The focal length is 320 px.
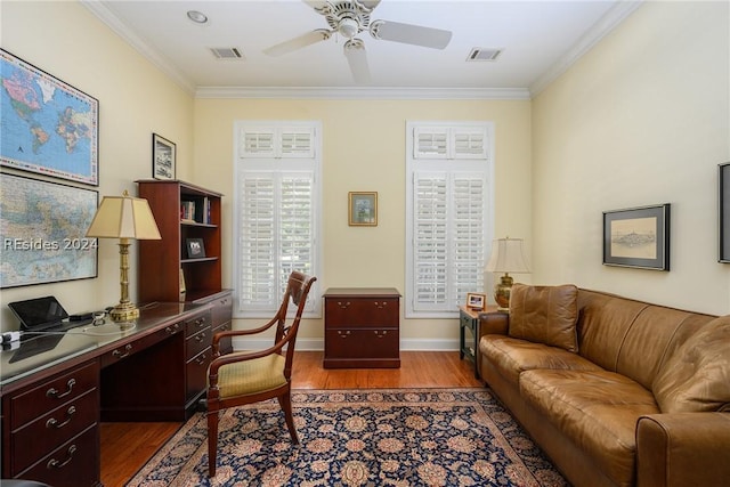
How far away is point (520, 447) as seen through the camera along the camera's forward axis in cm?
212

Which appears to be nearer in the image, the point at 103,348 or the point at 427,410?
the point at 103,348

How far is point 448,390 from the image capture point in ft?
9.51

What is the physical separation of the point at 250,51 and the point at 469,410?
3773 mm

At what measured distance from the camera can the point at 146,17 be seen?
2582 millimetres

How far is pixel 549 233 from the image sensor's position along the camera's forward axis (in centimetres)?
357

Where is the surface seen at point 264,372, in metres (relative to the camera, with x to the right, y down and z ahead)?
(-0.68, 0.86, 2.13)

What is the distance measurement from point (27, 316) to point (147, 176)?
1.61m

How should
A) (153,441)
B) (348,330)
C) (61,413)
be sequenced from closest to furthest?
(61,413) → (153,441) → (348,330)

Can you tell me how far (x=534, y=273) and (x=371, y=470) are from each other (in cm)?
298

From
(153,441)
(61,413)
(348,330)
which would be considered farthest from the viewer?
(348,330)

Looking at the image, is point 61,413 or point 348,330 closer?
point 61,413

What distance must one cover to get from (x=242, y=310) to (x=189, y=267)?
2.56 ft

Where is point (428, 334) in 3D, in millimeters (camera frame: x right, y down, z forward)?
(781, 1126, 3932)

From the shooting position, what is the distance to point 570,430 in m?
1.61

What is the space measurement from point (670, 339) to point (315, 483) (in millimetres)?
2220

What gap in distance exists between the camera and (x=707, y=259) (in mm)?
1891

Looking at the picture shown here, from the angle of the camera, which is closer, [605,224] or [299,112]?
[605,224]

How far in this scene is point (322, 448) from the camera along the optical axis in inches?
82.6

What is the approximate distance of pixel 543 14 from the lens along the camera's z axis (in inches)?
100

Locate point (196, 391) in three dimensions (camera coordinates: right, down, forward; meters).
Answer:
(-1.36, 1.20, 2.58)

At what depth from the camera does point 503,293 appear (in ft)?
10.9

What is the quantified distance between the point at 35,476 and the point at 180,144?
3.18 m
